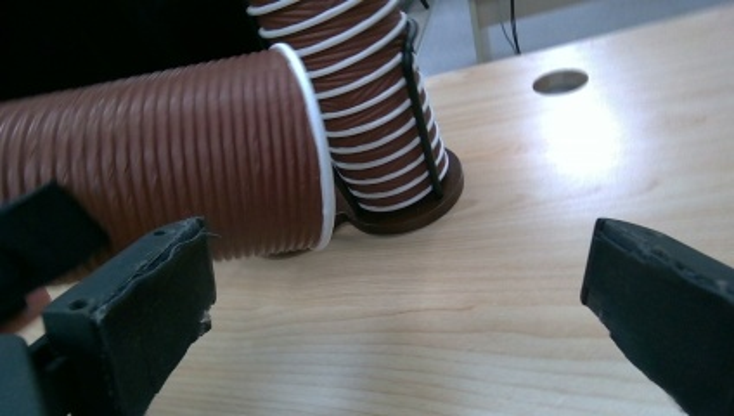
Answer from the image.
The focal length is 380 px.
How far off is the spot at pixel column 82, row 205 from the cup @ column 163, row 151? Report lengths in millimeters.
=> Roughly 27 millimeters
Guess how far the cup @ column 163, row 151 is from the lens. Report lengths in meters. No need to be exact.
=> Roughly 0.12 meters
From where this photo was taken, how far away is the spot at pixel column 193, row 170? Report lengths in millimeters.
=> Roughly 120 millimeters
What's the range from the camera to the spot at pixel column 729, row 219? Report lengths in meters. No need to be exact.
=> Roughly 0.21 meters
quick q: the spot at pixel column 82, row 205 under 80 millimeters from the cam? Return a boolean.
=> False
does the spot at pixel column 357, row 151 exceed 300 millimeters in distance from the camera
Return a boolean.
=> False
